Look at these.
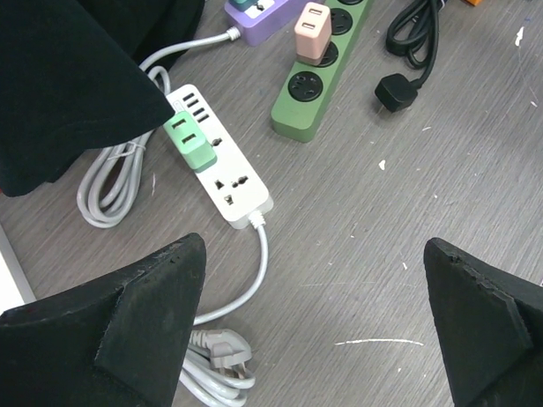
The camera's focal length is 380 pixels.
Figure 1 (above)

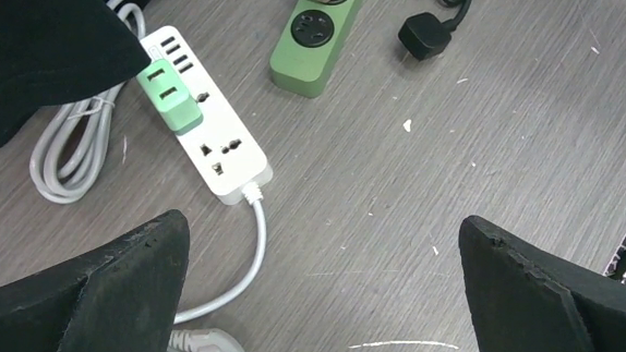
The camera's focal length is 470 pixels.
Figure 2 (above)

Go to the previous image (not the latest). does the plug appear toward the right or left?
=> Right.
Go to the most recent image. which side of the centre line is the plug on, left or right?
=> Right.
